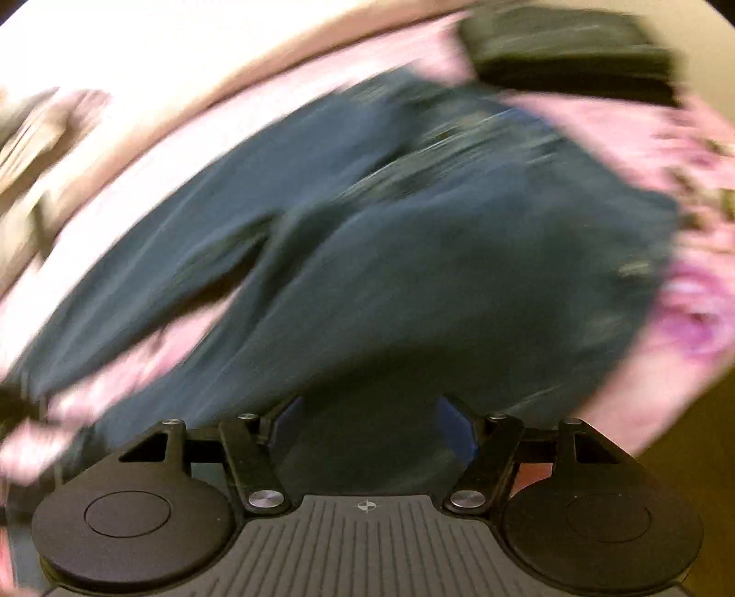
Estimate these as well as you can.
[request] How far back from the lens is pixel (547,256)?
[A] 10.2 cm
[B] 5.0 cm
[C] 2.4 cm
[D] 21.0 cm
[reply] D
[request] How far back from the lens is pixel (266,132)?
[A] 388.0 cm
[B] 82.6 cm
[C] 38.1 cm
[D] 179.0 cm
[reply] C
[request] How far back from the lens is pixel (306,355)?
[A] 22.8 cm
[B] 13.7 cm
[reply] A
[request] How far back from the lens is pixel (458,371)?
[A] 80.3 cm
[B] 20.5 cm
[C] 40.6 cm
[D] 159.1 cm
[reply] B
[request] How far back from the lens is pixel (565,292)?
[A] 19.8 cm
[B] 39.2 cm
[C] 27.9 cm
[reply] A
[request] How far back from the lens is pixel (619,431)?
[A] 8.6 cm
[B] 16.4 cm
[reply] B
